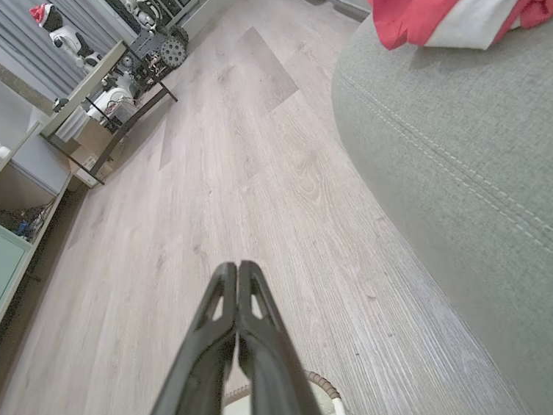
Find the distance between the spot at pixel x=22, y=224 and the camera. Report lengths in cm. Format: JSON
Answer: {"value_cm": 192.1}
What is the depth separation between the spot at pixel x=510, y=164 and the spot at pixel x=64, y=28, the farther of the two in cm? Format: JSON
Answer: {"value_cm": 258.2}
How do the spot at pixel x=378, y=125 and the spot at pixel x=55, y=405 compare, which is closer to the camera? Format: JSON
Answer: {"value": "spot at pixel x=378, y=125"}
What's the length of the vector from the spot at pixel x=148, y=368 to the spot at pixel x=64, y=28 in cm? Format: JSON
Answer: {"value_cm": 303.7}
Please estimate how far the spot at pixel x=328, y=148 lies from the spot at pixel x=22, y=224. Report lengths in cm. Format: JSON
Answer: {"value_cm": 184.2}
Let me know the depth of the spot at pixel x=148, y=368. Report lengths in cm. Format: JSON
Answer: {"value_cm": 87.1}
